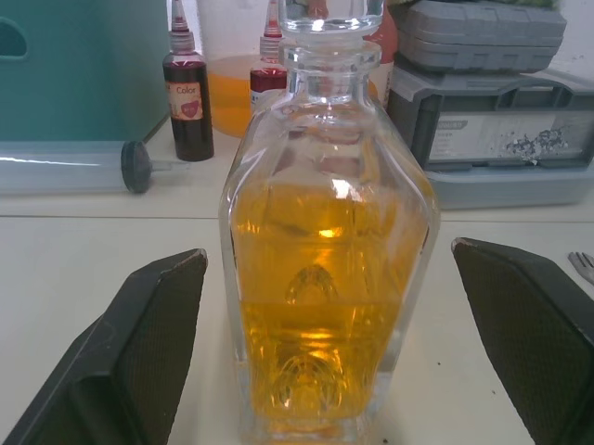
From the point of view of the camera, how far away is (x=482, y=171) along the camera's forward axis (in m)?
0.287

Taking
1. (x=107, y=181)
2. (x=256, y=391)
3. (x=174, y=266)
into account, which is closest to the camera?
(x=174, y=266)

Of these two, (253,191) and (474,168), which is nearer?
(253,191)

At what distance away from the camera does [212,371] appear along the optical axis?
16.2 cm

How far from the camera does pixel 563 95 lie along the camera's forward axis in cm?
26.9

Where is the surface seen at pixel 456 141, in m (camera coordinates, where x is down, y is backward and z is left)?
(-0.061, -0.275, -0.120)

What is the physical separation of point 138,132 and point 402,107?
0.826 ft

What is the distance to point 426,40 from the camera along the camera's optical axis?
0.285 metres

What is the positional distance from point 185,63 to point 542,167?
0.313 m

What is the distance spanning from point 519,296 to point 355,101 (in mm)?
62

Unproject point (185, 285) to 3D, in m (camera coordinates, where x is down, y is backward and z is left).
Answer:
(0.014, -0.084, 0.026)

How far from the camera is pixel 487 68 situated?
0.971 ft

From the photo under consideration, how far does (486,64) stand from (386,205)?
271 mm

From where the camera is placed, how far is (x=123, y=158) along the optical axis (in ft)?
0.903

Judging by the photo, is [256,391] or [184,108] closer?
[256,391]

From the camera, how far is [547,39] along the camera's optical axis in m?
0.287

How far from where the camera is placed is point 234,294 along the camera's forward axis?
10.0 cm

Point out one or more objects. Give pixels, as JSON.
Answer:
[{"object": "syringe", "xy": [65, 171]}, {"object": "bottle", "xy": [325, 279]}]
